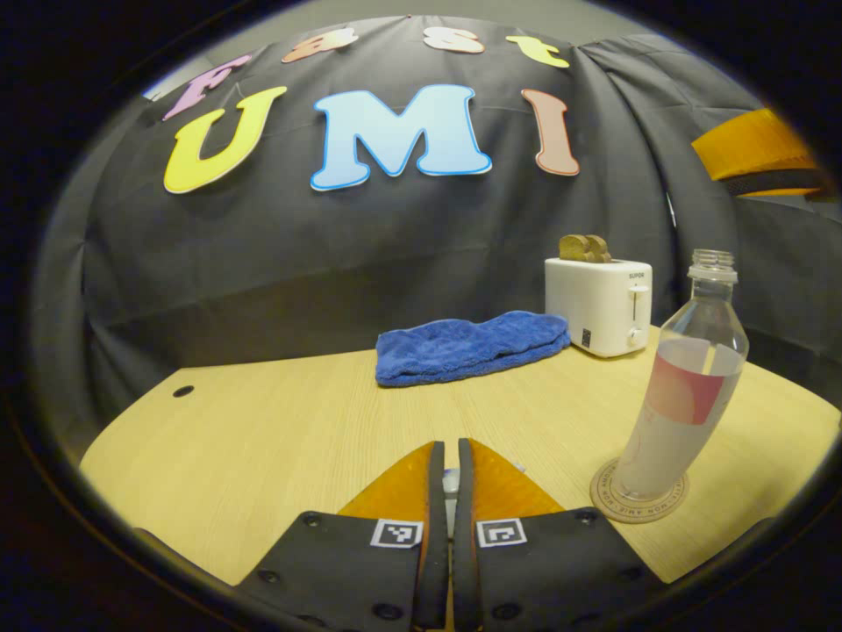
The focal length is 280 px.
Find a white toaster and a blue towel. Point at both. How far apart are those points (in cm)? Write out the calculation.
White toaster: at (598, 292), depth ≈ 37.5 cm
Blue towel: at (450, 349), depth ≈ 46.1 cm
Difference in the image plane ≈ 24.4 cm
Depth difference = 46.1 - 37.5 = 8.6 cm
Total distance = √(difference in the image plane² + depth difference²) = √(24.4² + 8.6²) = 25.9 cm
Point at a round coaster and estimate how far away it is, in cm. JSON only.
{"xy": [625, 510], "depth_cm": 12.6}
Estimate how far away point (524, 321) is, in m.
0.542
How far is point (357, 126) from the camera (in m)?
0.416
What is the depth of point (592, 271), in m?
0.377
